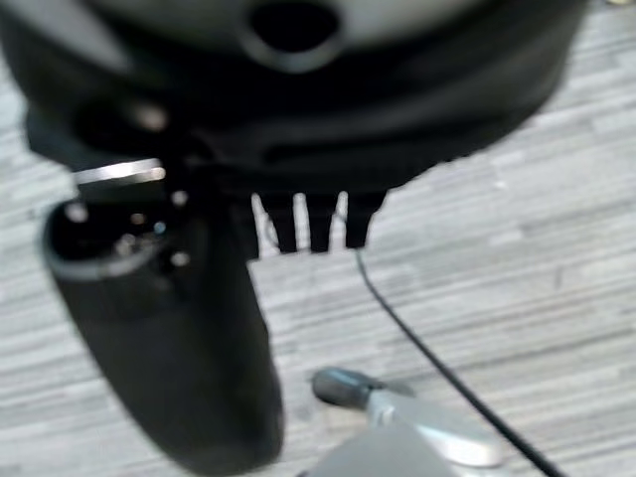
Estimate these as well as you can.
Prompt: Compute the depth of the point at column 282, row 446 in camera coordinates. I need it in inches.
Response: 4 in

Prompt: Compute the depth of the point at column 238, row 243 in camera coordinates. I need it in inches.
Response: 3 in

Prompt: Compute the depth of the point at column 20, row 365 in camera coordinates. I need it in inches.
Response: 28 in

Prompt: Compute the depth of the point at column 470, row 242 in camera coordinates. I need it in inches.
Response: 25 in

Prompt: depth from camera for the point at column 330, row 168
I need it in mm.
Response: 62 mm

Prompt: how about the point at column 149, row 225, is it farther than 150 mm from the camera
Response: no

